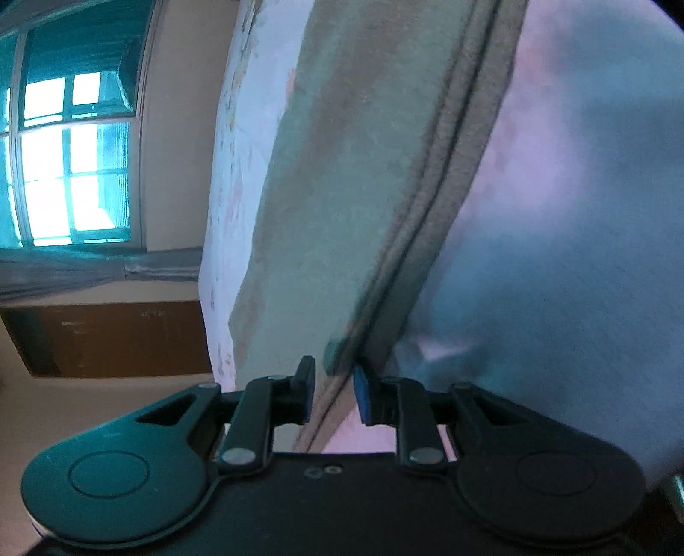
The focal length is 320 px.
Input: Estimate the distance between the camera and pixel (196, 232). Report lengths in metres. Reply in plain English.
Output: From the look of it, pixel (196, 232) is 1.82 m from the camera.
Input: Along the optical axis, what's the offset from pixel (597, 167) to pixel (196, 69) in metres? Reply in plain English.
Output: Depth-wise, pixel (196, 69) exceeds pixel (597, 167) by 1.17 m.
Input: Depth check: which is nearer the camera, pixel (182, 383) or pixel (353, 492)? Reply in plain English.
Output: Of pixel (353, 492) and pixel (182, 383), the one nearer the lens is pixel (353, 492).
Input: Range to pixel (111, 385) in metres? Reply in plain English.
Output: The distance from the camera to pixel (111, 385) is 2.26 m.
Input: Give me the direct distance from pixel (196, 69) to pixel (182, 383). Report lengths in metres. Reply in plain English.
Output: Straight-line distance, pixel (196, 69) to pixel (182, 383): 2.42 m.
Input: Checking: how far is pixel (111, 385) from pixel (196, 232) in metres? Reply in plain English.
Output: A string stretched from pixel (111, 385) to pixel (196, 232) would measure 1.74 m.
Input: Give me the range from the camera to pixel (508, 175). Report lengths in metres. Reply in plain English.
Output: The estimated depth of pixel (508, 175) from the camera is 0.09 m.
